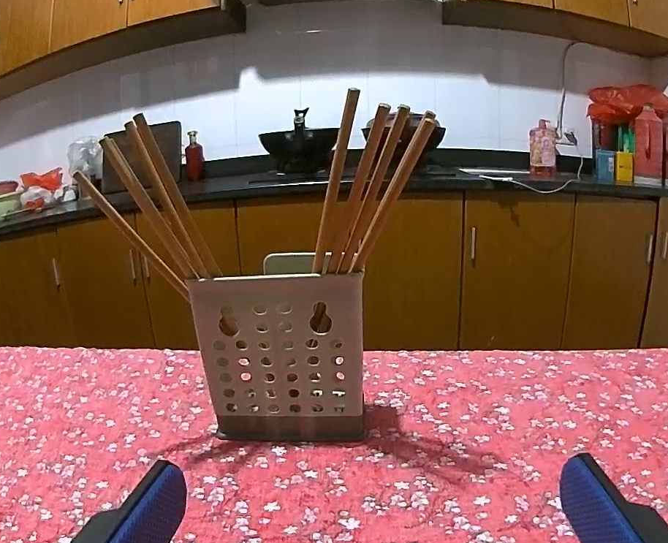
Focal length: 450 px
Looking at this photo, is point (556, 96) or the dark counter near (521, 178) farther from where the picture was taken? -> Point (556, 96)
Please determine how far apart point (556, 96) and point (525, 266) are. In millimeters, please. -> 975 millimeters
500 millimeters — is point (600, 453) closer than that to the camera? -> Yes
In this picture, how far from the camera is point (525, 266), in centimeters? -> 148.0 centimeters
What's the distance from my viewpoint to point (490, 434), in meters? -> 0.346 meters
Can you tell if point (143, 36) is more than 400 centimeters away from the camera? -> No
